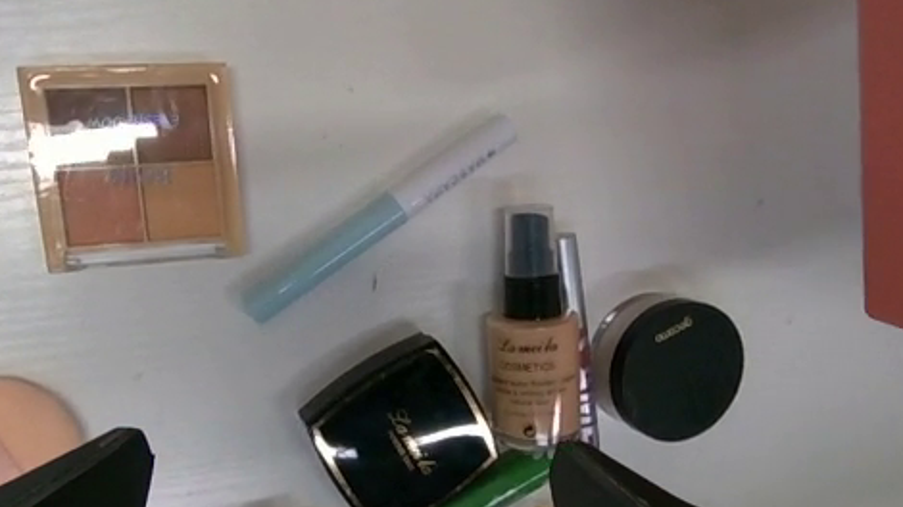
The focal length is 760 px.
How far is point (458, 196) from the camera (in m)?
0.300
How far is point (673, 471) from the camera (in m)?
0.363
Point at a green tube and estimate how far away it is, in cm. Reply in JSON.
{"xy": [519, 473], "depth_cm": 32.1}
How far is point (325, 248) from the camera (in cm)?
28.2
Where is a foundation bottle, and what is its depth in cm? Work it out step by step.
Position in the image: (533, 335)
Edges: (533, 208), (533, 450)
Apparent size = 450 - 208 = 242 px
Physical size ≈ 9.5 cm
Depth = focal length × physical size / apparent size = 760 × 9.5 / 242 = 29.8 cm
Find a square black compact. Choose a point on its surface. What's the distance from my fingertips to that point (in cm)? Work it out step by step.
Where the fingertips would meet: pixel (345, 450), depth ≈ 14.9 cm
Square black compact: pixel (400, 431), depth ≈ 29.7 cm
Ahead = object depth - fingertip depth = 29.7 - 14.9 = 14.8 cm
Right of the fingertips ≈ 1.5 cm
Down from the fingertips ≈ 0.9 cm
Straight-line distance = √(ahead² + right² + down²) = √(14.8² + 1.5² + 0.9²) = 14.9 cm
